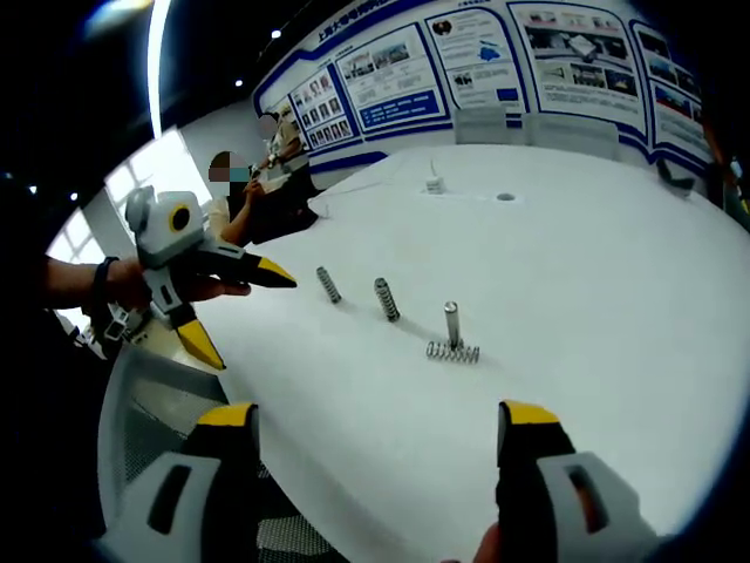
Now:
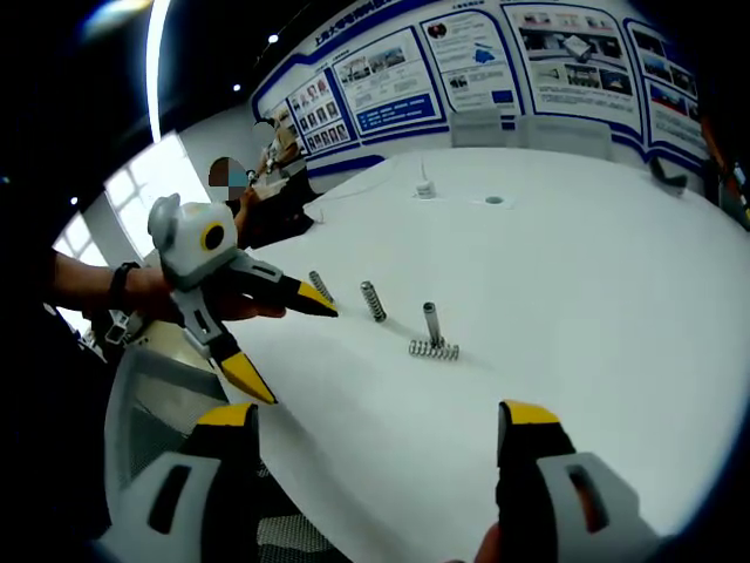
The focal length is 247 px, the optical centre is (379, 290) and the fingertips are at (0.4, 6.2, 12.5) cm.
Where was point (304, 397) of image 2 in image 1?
[308, 397]
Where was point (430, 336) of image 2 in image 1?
[449, 337]
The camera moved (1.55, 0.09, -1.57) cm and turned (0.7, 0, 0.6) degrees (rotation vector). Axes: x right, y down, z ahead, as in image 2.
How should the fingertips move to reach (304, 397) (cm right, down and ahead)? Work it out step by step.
Match in image 1: (308, 397)
Lens distortion: small
Without the rotation = (308, 397) rotated by (-0.7, 0, -0.6) degrees = (309, 401)
Parallax in x = 309 − 304 = 5 px, too small to triangulate
Estimated depth ≈ 25.5 cm
Right of the camera ≈ -8.6 cm
Down from the camera ≈ 12.2 cm
Offset = (right, down, depth) − fingertips = (-8.6, 12.2, 25.5) − (0.4, 6.2, 12.5) = (-9.0, 6.0, 13.0) cm
Between the fingers? no
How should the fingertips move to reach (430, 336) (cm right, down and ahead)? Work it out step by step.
Match in image 1: (449, 337)
Lens distortion: small
Without the rotation = (449, 337) rotated by (-0.7, 0, -0.6) degrees = (450, 339)
Parallax in x = 450 − 430 = 20 px
Pixels from centre = 450 − 379 = 71 px
Depth = (focal length × move right − pixels from centre × move ahead) ÷ parallax = (247 × 1.55 − 71 × (-1.57)) ÷ 20 = (382.85 − (-111.47)) ÷ 20 = 494.32 ÷ 20 = 24.7 cm
Right of the camera ≈ 5.3 cm
Down from the camera ≈ 4.7 cm
Offset = (right, down, depth) − fingertips = (5.3, 4.7, 24.7) − (0.4, 6.2, 12.5) = (4.9, -1.5, 12.2) cm
Between the fingers? no
